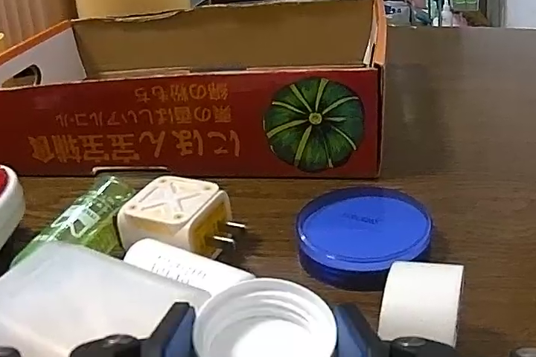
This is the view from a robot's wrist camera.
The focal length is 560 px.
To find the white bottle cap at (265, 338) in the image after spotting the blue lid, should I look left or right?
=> left
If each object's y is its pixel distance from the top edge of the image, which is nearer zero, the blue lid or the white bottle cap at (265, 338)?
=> the blue lid
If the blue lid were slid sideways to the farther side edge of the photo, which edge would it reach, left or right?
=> left
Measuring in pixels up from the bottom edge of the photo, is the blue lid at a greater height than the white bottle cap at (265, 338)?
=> yes
